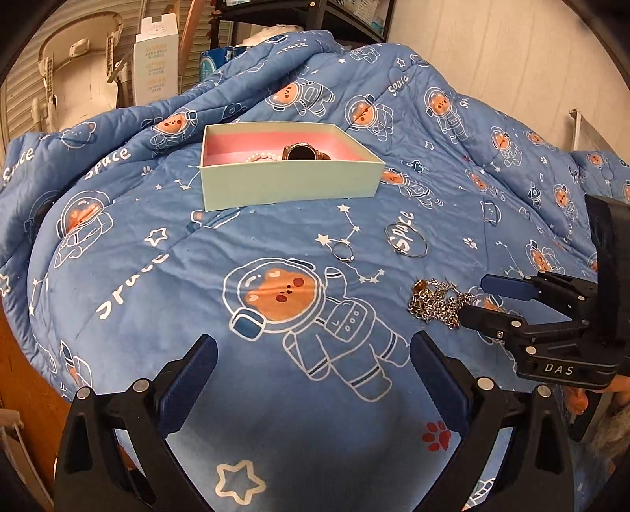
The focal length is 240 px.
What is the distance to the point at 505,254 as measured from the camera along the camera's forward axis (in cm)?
26.5

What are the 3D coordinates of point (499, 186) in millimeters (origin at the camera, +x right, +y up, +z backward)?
(447, 190, -434)

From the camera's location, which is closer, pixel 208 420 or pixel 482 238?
pixel 208 420

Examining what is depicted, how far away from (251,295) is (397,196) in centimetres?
23.0

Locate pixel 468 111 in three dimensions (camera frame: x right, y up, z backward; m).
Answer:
(0.374, 0.373, -0.409)

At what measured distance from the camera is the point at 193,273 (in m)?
0.159

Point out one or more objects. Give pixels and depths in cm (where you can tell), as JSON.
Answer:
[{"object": "thin bangle", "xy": [405, 240]}, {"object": "blue space-bear quilt", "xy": [275, 291], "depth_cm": 16.3}, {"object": "small ring", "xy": [342, 253]}, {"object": "dark shelf", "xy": [315, 15]}, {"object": "baby seat", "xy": [78, 69]}, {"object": "watch", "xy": [303, 151], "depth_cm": 27.9}]

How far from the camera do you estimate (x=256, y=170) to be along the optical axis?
20.6 centimetres

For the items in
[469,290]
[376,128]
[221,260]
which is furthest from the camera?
[376,128]

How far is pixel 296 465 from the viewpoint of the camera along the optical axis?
88mm

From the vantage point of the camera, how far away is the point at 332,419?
10.9 centimetres

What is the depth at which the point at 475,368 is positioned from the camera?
14.2 centimetres

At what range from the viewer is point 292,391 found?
117mm

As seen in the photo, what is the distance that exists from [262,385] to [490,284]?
20.8 cm

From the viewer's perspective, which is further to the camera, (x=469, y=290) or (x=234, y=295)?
(x=469, y=290)

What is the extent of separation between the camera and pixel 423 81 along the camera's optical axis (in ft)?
1.200

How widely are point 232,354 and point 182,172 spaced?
0.244 metres

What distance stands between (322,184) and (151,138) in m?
0.256
